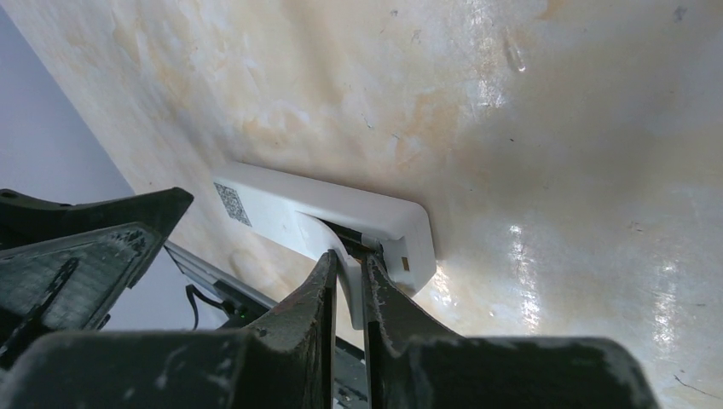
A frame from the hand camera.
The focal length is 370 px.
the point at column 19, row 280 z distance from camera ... 16 centimetres.
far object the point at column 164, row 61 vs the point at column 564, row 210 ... The point at column 164, row 61.
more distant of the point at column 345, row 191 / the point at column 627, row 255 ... The point at column 345, row 191.
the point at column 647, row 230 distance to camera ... 9 centimetres.
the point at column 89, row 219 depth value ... 23 centimetres.
